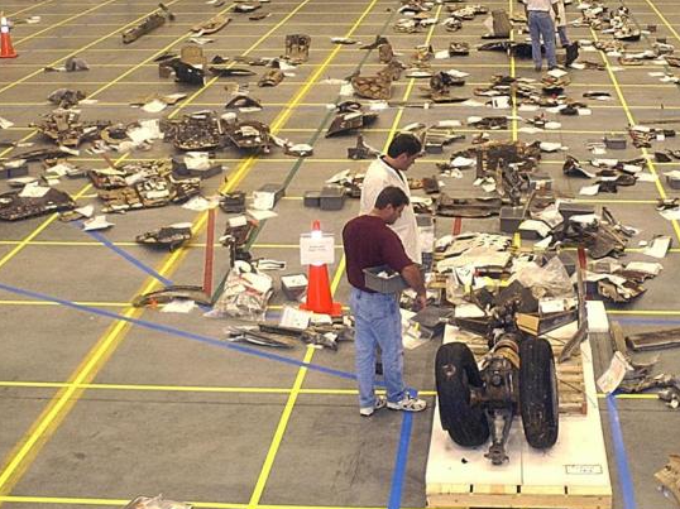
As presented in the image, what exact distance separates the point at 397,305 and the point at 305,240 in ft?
5.76

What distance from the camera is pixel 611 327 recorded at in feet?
35.0

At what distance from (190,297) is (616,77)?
12136 mm

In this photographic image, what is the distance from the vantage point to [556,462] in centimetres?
808

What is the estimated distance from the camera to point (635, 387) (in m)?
9.56

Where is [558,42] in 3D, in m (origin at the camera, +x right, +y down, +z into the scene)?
(4.42, -4.31, 22.30)

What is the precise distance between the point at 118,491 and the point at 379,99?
12420 mm

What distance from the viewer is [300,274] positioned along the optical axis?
12.3 meters

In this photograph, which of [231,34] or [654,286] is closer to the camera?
[654,286]

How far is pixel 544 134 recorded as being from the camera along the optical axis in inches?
683

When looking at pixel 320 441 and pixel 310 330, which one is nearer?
pixel 320 441

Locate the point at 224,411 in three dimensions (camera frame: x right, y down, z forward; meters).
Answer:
(-0.96, 1.31, 9.65)

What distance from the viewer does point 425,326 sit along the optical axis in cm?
1085

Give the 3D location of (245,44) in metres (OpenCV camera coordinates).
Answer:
(-2.09, -4.68, 25.06)

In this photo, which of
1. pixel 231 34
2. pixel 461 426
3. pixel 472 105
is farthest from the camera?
pixel 231 34

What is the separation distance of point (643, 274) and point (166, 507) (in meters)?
6.01

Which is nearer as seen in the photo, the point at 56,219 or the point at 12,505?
the point at 12,505

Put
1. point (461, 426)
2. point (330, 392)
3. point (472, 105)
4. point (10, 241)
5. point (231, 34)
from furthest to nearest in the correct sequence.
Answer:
1. point (231, 34)
2. point (472, 105)
3. point (10, 241)
4. point (330, 392)
5. point (461, 426)

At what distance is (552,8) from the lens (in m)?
21.1

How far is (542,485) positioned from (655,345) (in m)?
2.83

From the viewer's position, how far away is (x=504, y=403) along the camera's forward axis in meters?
8.41

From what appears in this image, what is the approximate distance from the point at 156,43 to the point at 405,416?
1806 centimetres

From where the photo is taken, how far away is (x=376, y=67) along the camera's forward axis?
22.4 m
